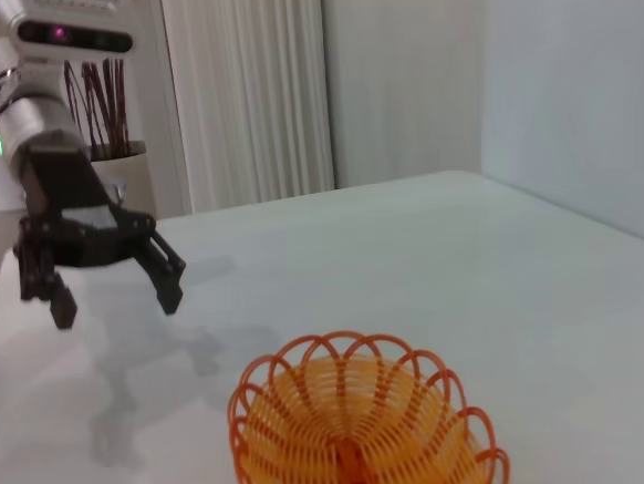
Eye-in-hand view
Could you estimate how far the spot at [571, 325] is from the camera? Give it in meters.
about 0.496 meters

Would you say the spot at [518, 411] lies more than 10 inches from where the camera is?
yes

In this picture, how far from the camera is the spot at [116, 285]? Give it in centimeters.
about 64.3 centimeters

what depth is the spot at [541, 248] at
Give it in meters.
about 0.640 meters

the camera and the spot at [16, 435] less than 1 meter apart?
yes

